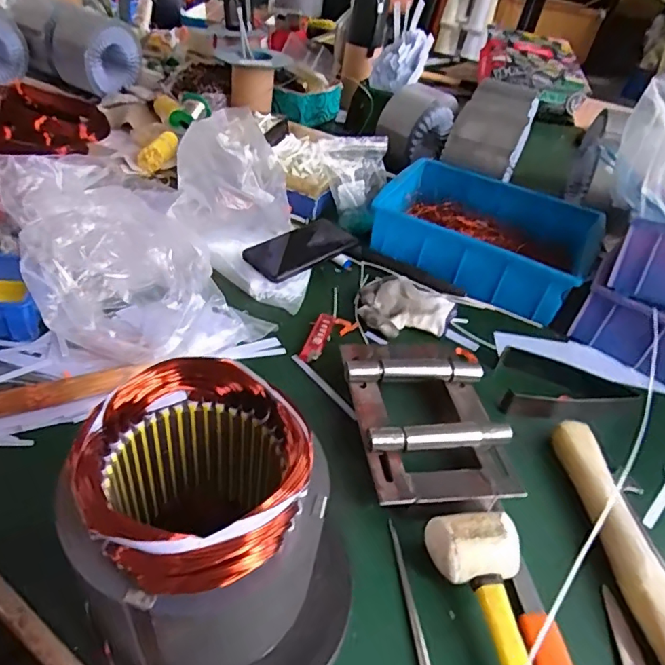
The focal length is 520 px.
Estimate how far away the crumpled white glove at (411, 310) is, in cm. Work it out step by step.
Edge pixels: (359, 291), (445, 329)
Real size ≈ 12.0 cm
Size in the image = √((445 - 359)² + (329 - 291)²) = 94 px
Distance from the camera = focal length · real size / size in the image = 520 · 12.0 / 94 = 66.4 cm
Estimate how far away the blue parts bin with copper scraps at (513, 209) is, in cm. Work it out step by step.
Edge pixels: (372, 203), (589, 274)
Real size ≈ 34.0 cm
Size in the image = √((589 - 372)² + (274 - 203)²) = 228 px
Distance from the camera = focal length · real size / size in the image = 520 · 34.0 / 228 = 77.5 cm
